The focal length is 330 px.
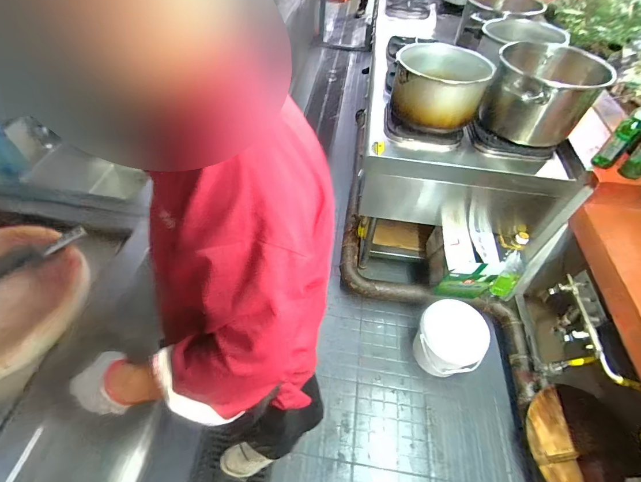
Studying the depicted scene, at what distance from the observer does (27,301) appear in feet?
2.590

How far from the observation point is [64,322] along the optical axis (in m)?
0.808

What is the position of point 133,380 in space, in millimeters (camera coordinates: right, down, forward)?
(-256, 190, 460)

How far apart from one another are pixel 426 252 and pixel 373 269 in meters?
0.288

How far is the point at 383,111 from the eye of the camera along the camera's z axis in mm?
1452

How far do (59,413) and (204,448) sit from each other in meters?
0.757

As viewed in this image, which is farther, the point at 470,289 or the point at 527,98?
the point at 470,289

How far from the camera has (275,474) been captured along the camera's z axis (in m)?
1.246

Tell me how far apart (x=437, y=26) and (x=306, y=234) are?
2.653 m

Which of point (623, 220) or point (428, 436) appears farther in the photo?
point (428, 436)

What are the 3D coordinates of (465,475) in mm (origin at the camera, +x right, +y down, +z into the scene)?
(543, 880, 1294)

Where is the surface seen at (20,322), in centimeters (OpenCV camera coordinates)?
(-68.9, 18.7, 76.4)

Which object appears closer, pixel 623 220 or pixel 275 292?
pixel 275 292

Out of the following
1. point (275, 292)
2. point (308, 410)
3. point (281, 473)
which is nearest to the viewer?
point (275, 292)

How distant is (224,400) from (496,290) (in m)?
1.458

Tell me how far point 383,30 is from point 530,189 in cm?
136.9

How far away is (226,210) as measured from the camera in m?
0.324

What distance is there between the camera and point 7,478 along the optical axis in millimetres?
626

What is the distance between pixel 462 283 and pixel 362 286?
0.452 meters

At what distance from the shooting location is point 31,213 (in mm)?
1064

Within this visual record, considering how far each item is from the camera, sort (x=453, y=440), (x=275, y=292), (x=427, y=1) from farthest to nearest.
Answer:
(x=427, y=1) → (x=453, y=440) → (x=275, y=292)

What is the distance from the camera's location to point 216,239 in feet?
1.084

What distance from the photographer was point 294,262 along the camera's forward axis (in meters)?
0.352
